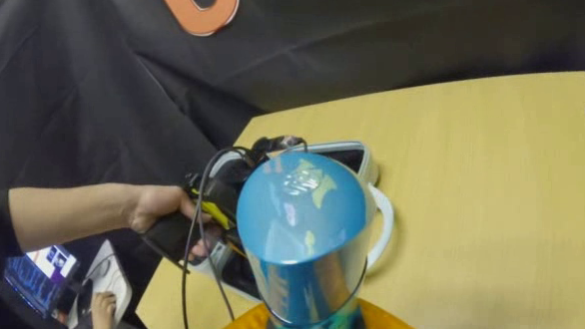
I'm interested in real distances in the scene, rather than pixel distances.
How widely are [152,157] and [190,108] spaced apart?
28.9 cm

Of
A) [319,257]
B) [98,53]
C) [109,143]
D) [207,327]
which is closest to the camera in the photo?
[319,257]

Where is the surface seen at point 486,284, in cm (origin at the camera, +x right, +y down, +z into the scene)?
(24.9, 17.0, 34.0)

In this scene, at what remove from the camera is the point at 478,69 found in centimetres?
62.8

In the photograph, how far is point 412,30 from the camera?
630mm

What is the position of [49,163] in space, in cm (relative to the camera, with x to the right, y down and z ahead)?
(-100.2, -3.0, 107.6)

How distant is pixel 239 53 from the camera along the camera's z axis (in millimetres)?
857

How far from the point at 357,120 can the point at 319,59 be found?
0.712 ft

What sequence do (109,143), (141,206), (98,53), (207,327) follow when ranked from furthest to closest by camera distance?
(109,143) > (98,53) > (207,327) > (141,206)

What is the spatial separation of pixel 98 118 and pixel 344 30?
0.855 metres

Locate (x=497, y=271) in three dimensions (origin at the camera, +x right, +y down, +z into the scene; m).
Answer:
(0.265, 0.153, 0.343)

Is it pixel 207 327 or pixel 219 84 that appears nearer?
pixel 207 327

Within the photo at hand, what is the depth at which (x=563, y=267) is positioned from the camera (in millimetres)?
288

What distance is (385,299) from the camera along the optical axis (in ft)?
1.329

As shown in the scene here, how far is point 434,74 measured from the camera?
690 millimetres

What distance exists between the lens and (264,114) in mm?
1007

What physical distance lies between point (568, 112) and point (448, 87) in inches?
10.84

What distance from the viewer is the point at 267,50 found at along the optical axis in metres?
0.852

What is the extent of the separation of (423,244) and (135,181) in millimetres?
1129

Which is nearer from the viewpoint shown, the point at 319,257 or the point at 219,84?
the point at 319,257

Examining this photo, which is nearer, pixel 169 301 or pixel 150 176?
pixel 169 301

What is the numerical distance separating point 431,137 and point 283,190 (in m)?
0.563

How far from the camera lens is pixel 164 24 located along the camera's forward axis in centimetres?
78.8
